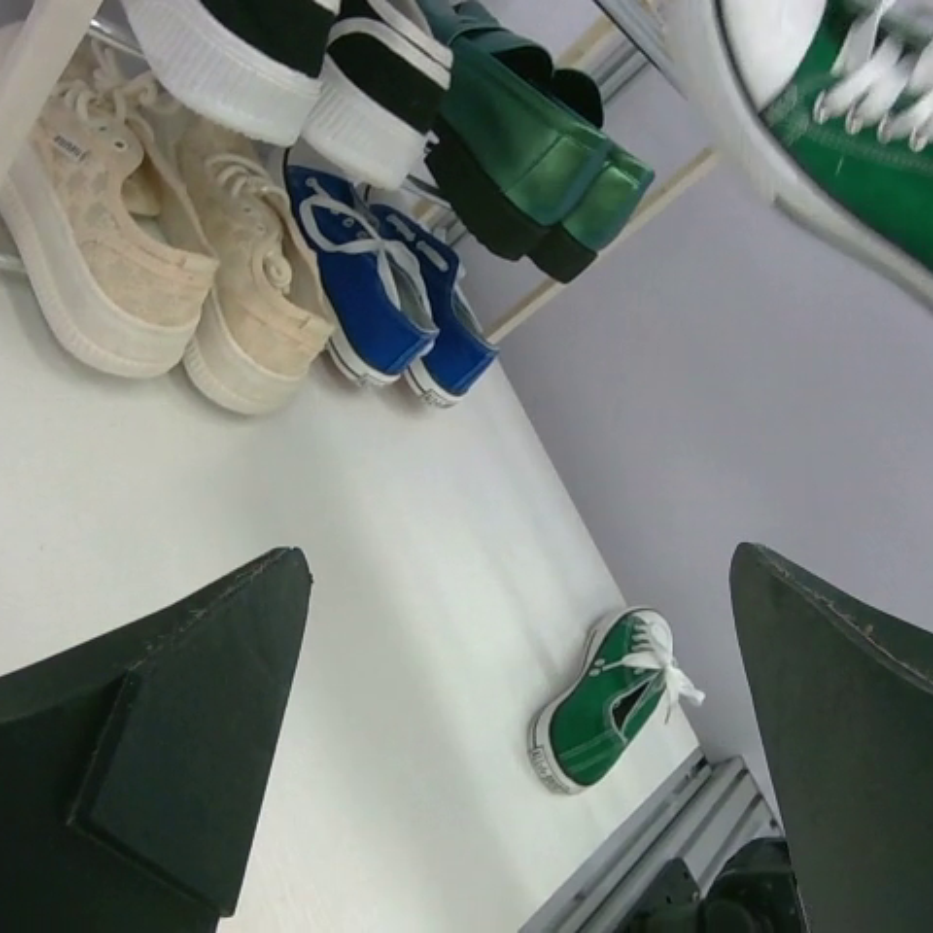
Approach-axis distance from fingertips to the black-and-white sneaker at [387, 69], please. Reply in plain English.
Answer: The black-and-white sneaker at [387, 69] is 32.5 centimetres ahead.
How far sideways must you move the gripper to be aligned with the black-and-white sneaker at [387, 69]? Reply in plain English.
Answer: I'd say 6.8 centimetres left.
